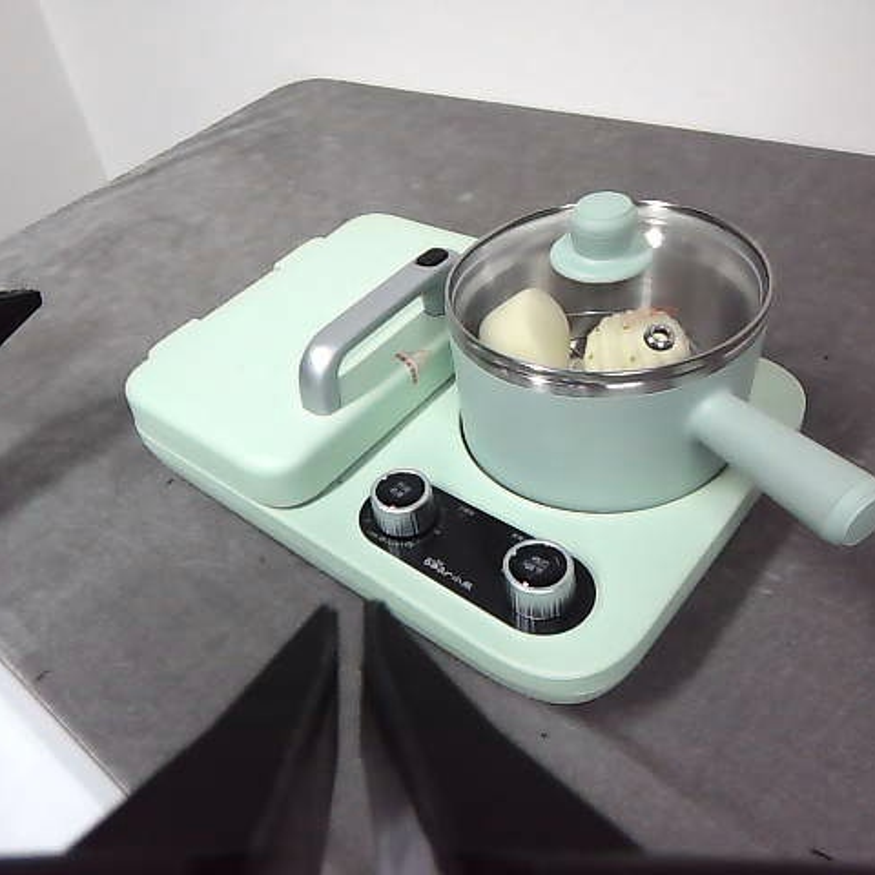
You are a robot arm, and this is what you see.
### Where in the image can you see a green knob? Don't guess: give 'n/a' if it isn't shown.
(606, 228)

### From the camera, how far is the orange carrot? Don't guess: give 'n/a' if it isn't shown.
n/a

